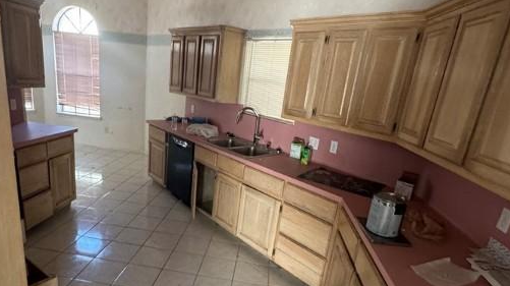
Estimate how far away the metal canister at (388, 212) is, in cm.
168.7
